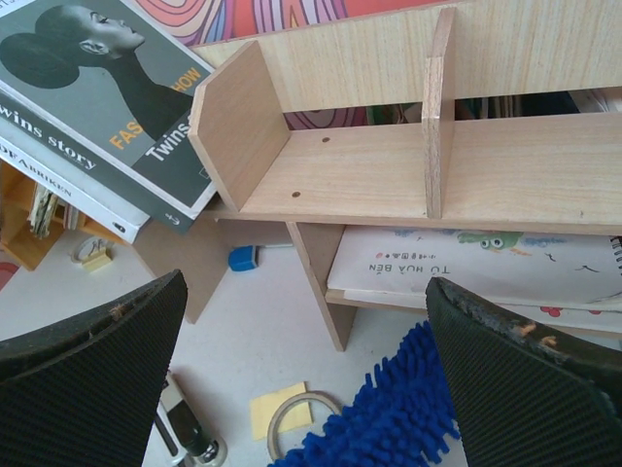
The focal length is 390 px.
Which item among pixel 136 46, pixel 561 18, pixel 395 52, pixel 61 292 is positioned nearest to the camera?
pixel 561 18

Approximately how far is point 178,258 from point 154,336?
482mm

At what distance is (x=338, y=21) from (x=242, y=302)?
1.409 ft

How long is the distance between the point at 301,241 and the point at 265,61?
0.191 m

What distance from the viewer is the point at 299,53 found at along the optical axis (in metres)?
0.380

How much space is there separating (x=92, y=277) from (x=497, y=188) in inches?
29.79

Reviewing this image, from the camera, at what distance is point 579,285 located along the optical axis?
13.72 inches

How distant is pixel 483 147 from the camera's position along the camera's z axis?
1.143ft

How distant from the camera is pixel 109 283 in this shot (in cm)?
74.1

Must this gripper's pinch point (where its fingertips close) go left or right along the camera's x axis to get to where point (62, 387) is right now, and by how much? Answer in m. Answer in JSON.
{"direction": "left", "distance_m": 0.047}

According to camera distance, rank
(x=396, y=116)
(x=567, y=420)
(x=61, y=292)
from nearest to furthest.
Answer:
1. (x=567, y=420)
2. (x=396, y=116)
3. (x=61, y=292)

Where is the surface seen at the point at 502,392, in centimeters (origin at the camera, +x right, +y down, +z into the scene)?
(4.6, 3.7, 9.2)

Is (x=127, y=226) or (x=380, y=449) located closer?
(x=380, y=449)

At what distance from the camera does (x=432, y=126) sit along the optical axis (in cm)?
24.8

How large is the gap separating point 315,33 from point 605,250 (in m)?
0.346

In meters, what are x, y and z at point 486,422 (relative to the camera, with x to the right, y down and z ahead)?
(0.046, 0.048, 0.100)

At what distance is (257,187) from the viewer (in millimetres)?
395

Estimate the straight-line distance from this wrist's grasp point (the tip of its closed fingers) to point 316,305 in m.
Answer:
0.444

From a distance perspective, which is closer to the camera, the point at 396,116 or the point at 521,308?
the point at 521,308

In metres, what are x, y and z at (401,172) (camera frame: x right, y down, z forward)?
(0.085, -0.060, 0.354)

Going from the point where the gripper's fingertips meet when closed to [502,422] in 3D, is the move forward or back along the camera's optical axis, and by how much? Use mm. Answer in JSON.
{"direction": "back", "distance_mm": 58}

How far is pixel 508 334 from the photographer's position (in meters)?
0.091

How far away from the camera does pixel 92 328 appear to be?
0.290ft

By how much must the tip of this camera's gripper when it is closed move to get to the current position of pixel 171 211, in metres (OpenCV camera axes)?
(-0.121, -0.040, 0.190)

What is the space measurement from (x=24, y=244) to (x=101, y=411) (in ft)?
3.089

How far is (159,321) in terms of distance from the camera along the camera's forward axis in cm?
12.3

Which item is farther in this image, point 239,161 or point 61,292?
point 61,292
